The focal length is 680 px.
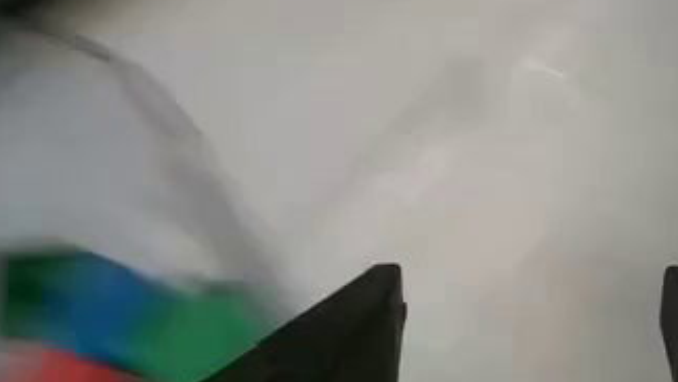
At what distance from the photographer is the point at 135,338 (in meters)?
0.230

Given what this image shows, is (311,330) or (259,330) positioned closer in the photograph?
(311,330)

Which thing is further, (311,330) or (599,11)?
(599,11)

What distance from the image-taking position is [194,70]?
12.19 inches

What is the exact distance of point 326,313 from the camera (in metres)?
0.089

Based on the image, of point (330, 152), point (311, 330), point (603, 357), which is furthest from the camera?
point (330, 152)

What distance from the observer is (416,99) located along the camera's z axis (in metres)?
0.302

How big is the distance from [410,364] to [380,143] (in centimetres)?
9.4

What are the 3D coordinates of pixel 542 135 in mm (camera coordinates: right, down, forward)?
(92, -25, 296)

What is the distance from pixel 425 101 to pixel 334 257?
0.081 metres

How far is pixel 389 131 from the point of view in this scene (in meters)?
0.298

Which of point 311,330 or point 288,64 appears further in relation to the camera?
point 288,64

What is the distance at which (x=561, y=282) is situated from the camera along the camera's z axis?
27.4 cm

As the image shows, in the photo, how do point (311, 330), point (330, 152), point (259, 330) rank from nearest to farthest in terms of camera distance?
point (311, 330), point (259, 330), point (330, 152)

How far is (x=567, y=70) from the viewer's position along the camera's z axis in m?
0.306

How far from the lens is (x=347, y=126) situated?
0.299m

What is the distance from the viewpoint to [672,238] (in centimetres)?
27.8

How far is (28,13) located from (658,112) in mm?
280

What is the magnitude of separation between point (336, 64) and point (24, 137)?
0.432 feet

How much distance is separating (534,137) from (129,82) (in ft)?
0.582

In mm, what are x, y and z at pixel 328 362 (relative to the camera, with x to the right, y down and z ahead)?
(-1, 18, 74)

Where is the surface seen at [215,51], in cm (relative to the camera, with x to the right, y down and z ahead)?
(-5.3, -6.2, 31.2)

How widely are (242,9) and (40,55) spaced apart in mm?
86
